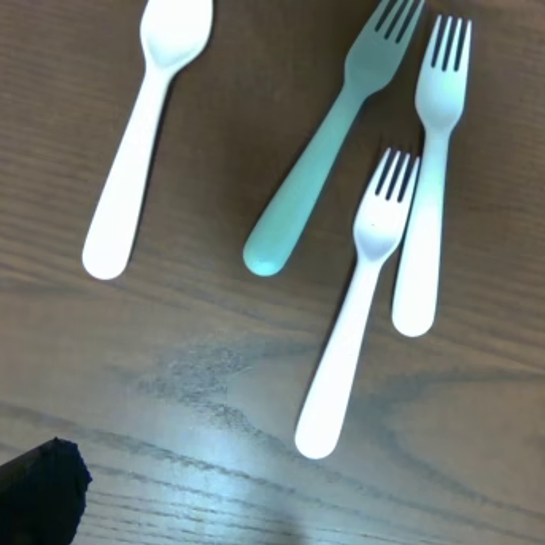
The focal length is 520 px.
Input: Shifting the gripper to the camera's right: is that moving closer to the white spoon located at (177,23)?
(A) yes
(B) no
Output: B
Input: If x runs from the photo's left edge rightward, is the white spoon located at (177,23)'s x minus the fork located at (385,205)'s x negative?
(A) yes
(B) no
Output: A
